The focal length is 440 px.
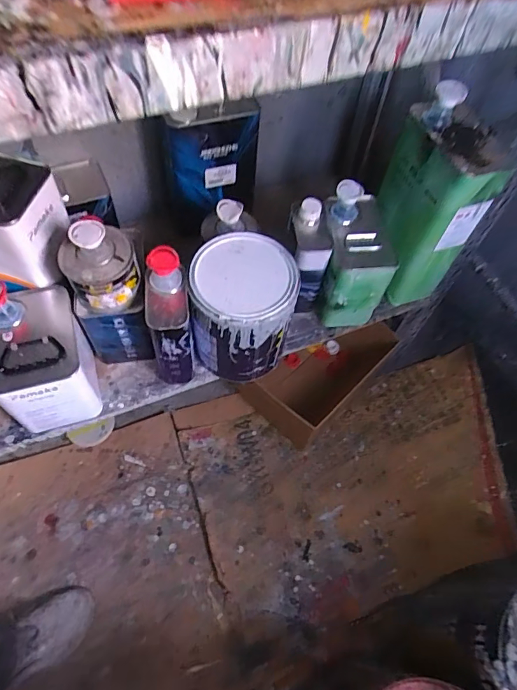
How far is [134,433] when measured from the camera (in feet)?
3.448

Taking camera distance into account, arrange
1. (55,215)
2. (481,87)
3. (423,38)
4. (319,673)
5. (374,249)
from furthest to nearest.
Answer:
(481,87), (319,673), (374,249), (55,215), (423,38)

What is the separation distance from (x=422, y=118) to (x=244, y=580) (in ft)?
2.974

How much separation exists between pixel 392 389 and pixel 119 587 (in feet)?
2.590

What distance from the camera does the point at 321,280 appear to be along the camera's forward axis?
76.5 cm

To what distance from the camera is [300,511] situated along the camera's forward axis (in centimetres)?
100.8

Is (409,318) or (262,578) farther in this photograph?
(409,318)

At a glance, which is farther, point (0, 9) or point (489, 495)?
point (489, 495)

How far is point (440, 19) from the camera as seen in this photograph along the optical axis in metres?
0.382

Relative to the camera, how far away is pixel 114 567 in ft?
3.060

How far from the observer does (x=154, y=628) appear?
897 millimetres

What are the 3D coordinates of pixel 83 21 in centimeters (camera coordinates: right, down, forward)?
(-12.3, -22.7, 31.1)

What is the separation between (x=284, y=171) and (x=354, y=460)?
69.8 centimetres

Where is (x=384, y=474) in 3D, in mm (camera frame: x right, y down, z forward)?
(306, 313, 1071)

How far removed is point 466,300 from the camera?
1.197m

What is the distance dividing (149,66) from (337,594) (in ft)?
3.218

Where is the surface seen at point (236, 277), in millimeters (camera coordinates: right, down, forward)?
(-31, -96, 633)

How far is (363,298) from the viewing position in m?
0.764

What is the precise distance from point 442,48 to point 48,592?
3.534 feet

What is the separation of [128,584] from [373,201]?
901 mm

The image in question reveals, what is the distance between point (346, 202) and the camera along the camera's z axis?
28.11 inches

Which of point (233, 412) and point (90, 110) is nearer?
point (90, 110)

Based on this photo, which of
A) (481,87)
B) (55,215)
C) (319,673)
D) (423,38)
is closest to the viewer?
(423,38)
